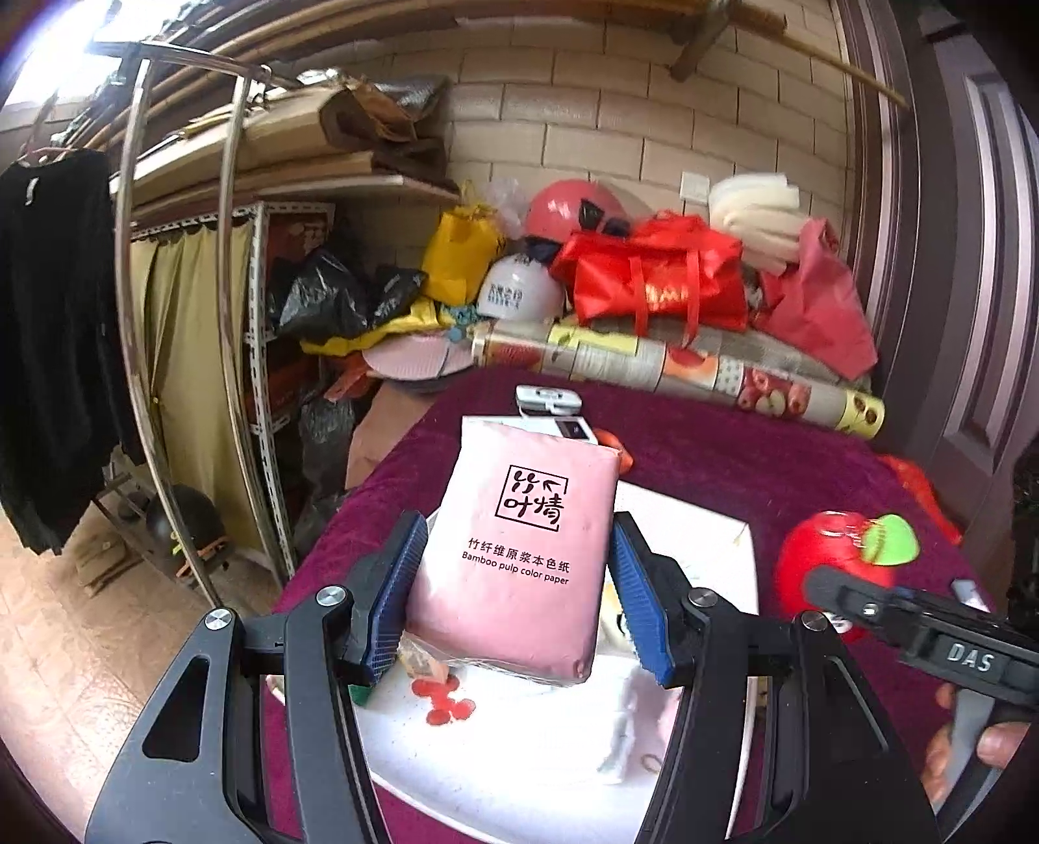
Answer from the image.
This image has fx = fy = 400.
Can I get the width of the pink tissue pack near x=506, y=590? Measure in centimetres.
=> 4.6
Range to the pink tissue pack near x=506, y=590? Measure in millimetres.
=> 90
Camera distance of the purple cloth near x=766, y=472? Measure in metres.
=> 0.489
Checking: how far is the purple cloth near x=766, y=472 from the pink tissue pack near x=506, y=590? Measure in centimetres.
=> 53.8
